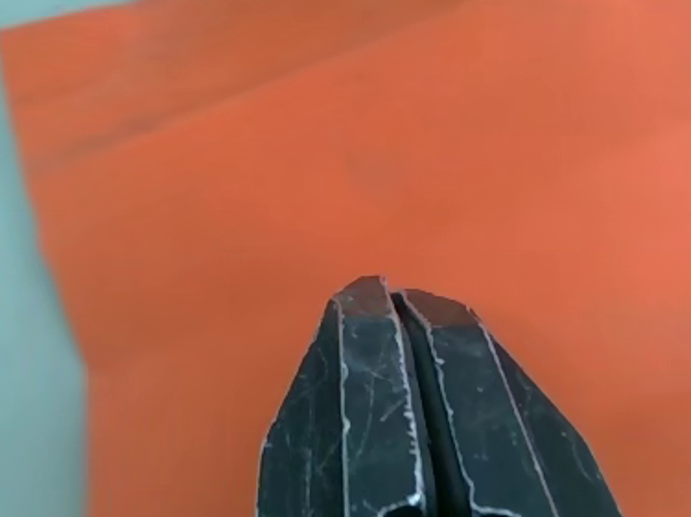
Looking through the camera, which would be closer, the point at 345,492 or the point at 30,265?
the point at 345,492

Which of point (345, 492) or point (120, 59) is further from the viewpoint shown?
point (120, 59)

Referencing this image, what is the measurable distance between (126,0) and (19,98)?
0.098 feet

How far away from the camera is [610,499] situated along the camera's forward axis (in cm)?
6.3

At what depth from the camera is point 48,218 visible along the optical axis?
5.26 inches

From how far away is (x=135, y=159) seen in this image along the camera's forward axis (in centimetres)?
13.4

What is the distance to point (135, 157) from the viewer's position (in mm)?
134

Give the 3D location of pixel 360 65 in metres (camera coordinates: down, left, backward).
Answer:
(-0.035, -0.003, -0.129)

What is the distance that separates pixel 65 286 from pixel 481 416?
8.7 centimetres

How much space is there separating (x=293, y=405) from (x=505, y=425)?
20 mm

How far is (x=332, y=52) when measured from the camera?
0.131 meters

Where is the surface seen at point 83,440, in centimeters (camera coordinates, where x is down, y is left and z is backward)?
(2.9, 4.2, -11.7)

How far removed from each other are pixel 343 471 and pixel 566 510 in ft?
0.061

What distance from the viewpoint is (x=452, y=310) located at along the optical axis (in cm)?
8.2

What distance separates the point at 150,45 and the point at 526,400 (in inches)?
4.26

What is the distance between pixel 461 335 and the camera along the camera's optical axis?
0.076m

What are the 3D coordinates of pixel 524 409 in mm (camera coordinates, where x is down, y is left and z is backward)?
(14, -17, -69)

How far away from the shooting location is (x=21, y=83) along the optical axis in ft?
0.482

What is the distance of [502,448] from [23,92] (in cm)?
12.5

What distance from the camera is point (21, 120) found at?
0.471 ft
